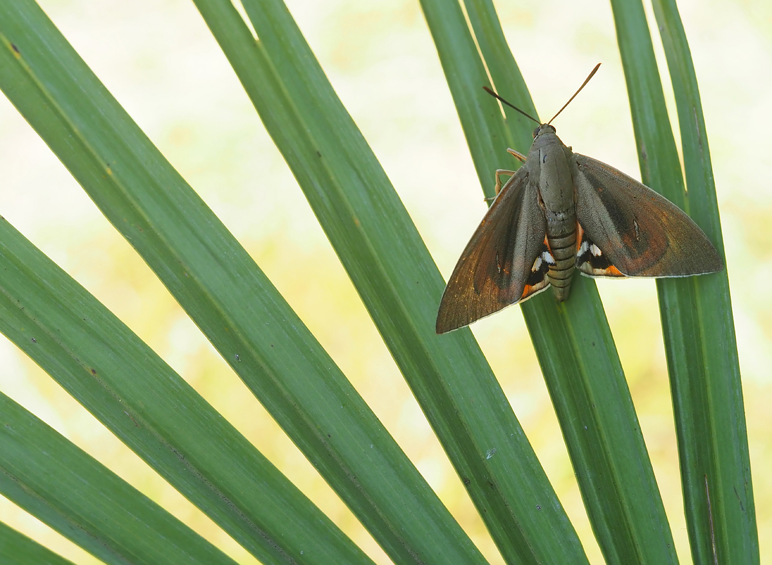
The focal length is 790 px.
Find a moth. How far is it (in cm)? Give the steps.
Pixel: (568, 231)
Opposite edges: (462, 255), (679, 208)
Apparent size = √((679 − 462)² + (255 − 208)²) = 222 px
Physical size ≈ 4.7 cm
Distance = focal length × physical size / apparent size = 790 × 4.7 / 222 = 16.7 cm
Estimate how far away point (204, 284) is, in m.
0.146
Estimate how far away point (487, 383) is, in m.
0.150
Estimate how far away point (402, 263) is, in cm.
15.2
